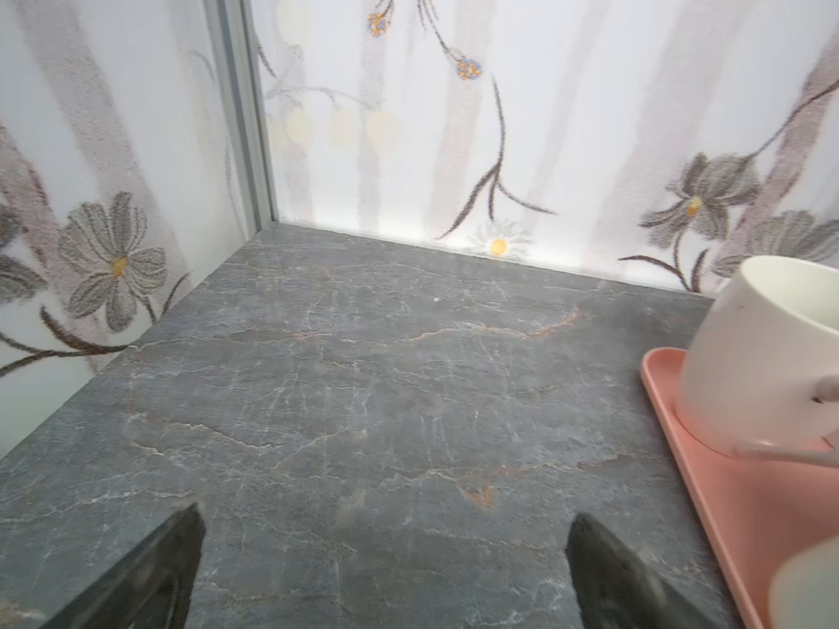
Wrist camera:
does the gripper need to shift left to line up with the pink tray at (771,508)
Nope
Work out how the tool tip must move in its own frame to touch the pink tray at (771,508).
Right by 22.5 centimetres, down by 9.8 centimetres, forward by 7.9 centimetres.
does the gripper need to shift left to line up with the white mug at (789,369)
Nope
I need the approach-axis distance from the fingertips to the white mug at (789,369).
About 9.1 centimetres.
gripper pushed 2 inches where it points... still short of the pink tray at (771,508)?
Yep
